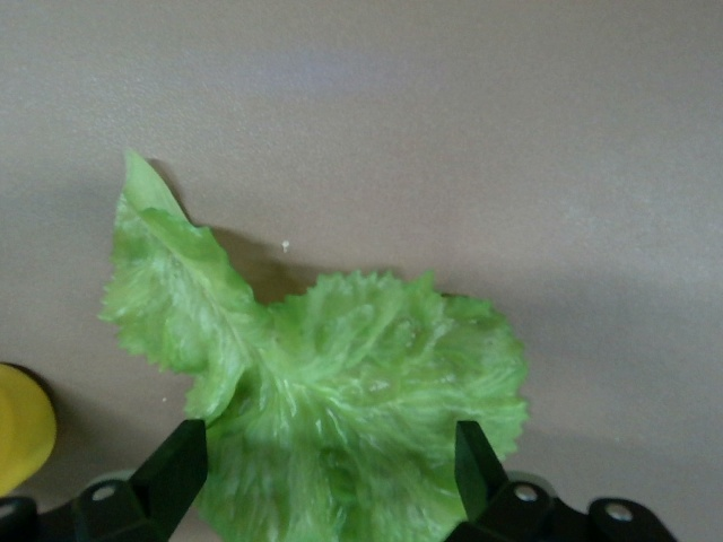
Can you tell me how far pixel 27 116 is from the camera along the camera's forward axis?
14.9 centimetres

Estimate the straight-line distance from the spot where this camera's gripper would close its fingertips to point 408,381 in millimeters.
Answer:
38

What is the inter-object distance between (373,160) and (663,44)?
0.102 metres

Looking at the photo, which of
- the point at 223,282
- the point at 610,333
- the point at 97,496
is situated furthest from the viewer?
the point at 610,333

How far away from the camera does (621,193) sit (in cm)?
14.8

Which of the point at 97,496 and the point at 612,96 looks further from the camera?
the point at 612,96

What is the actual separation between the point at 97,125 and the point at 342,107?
0.085 m

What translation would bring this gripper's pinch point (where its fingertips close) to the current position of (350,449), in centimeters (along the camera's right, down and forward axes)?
(0.6, 0.1, -1.3)

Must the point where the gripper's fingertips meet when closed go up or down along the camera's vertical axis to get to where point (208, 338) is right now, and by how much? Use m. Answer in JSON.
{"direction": "up", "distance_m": 0.038}

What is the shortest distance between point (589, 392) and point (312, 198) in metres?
0.121

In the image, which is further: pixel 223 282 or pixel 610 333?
pixel 610 333

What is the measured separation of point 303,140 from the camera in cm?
14.8

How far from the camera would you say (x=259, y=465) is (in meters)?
0.147

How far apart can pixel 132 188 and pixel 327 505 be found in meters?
0.127

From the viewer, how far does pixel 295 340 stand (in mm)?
136

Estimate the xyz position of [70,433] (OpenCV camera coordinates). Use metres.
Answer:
(-0.111, 0.060, 0.163)

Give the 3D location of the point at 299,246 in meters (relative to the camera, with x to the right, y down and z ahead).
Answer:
(-0.022, -0.009, 0.152)

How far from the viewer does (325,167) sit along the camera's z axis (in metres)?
0.149

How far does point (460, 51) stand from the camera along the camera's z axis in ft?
0.471

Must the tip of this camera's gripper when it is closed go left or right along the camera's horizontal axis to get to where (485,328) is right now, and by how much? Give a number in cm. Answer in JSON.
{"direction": "right", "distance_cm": 5.2}

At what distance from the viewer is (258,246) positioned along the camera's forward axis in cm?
15.3

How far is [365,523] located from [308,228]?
0.104m

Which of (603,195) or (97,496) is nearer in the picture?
(97,496)

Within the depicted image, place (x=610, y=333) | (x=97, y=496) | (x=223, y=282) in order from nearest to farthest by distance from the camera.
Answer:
(x=97, y=496) < (x=223, y=282) < (x=610, y=333)

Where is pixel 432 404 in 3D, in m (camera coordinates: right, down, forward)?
(0.023, 0.045, 0.149)

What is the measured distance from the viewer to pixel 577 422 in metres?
0.159

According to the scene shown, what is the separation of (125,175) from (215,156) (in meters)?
0.031
